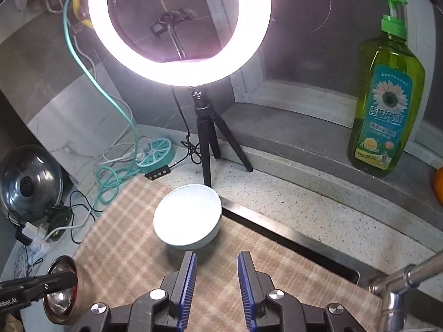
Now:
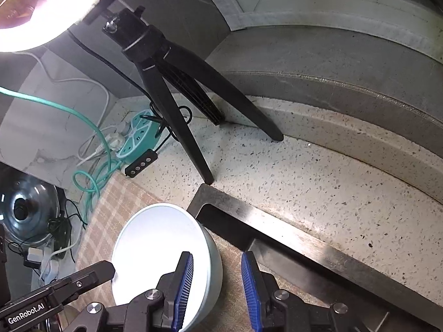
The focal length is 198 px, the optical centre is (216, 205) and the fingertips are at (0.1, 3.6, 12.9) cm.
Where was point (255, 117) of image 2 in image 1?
[241, 156]
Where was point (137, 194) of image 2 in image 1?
[160, 189]
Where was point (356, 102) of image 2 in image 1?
[291, 152]
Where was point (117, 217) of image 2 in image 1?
[139, 202]
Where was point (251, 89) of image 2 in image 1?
[240, 141]
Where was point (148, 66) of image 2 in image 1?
[205, 120]
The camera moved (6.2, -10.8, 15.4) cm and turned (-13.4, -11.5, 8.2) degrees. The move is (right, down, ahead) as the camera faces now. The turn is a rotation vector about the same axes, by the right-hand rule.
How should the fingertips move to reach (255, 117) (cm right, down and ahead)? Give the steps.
In image 1: (241, 156)
Lens distortion: too large to triangulate
Depth by eye ≈ 18.4 cm
Right of the camera ≈ 3.9 cm
Down from the camera ≈ -9.0 cm
Offset = (right, down, depth) - fingertips = (3.9, -9.0, 18.4) - (0.1, 3.6, 12.9) = (3.8, -12.6, 5.5) cm
Would closing now pinch that exact spot? no
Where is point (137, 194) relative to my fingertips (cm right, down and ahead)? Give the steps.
In image 1: (160, 189)
Lens distortion: small
Without the rotation = (160, 189) rotated by (13.4, 11.5, -8.2) degrees = (195, 148)
Parallax in x = 195 - 137 = 58 px
Pixels from centre = 195 - 216 = -21 px
Depth = (focal length · move right - pixels from centre · move ahead) / parallax = (198 · 6.2 - (-21) · 15.4) / 58 = (1227.6 - (-323.4)) / 58 = 1551 / 58 = 26.7 cm
Right of the camera ≈ -11.3 cm
Down from the camera ≈ -1.6 cm
Offset = (right, down, depth) - fingertips = (-11.3, -1.6, 26.7) - (0.1, 3.6, 12.9) = (-11.4, -5.2, 13.8) cm
Would closing now pinch that exact spot? no
